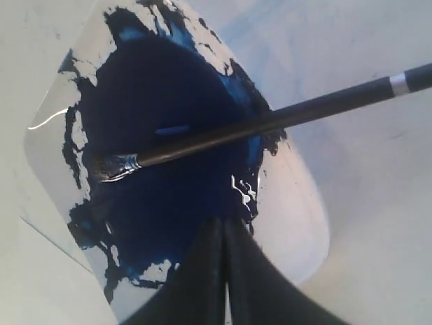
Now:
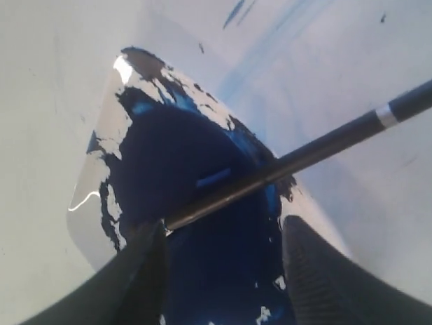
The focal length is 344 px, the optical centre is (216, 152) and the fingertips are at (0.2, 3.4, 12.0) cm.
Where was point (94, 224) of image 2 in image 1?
[54, 148]
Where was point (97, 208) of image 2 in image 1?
[60, 132]
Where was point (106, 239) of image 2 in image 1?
[65, 167]
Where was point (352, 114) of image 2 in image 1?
[354, 80]
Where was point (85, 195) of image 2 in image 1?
[48, 116]
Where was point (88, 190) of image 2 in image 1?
[53, 111]
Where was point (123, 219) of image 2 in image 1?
[88, 149]
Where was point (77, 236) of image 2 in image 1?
[33, 158]
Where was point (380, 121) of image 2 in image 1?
[392, 88]
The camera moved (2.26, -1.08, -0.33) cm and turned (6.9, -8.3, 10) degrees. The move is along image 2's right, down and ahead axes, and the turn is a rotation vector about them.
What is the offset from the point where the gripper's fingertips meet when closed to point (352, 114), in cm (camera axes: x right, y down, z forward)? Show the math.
In image 1: (354, 80)
Lens distortion: small
With the camera's turn undone = (354, 80) rotated by (-6.9, 8.3, -10) degrees = (400, 91)
Disparity in x = 400 - 352 = 48 px
Pixels from centre = 400 - 216 = 184 px
Depth = (focal length * move right - pixels from centre * move ahead) / disparity = (344 * 2.26 - 184 * (-0.33)) / 48 = (777.44 - (-60.72)) / 48 = 838.16 / 48 = 17.5 cm
Right of the camera = (x - centre x) * depth / focal length = (352 - 216) * 17.5 / 344 = 6.9 cm
Down from the camera = (y - centre y) * depth / focal length = (114 - 152) * 17.5 / 344 = -1.9 cm
From the fingertips = (right, down, depth) - fingertips = (6.9, -1.9, 17.5) - (0.2, 3.4, 12.0) = (6.7, -5.3, 5.5) cm
Would the fingertips close on that exact spot? no
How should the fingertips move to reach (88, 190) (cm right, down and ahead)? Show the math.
In image 1: (53, 111)
Lens distortion: small
With the camera's turn undone = (53, 111) rotated by (-6.9, 8.3, -10) degrees = (110, 177)
Disparity in x = 110 - 88 = 22 px
Pixels from centre = 110 - 216 = -106 px
Depth = (focal length * move right - pixels from centre * move ahead) / disparity = (344 * 2.26 - (-106) * (-0.33)) / 22 = (777.44 - 34.98) / 22 = 742.46 / 22 = 33.7 cm
Right of the camera = (x - centre x) * depth / focal length = (88 - 216) * 33.7 / 344 = -12.5 cm
Down from the camera = (y - centre y) * depth / focal length = (190 - 152) * 33.7 / 344 = 3.7 cm
From the fingertips = (right, down, depth) - fingertips = (-12.5, 3.7, 33.7) - (0.2, 3.4, 12.0) = (-12.7, 0.3, 21.7) cm
Would the fingertips close on that exact spot? no
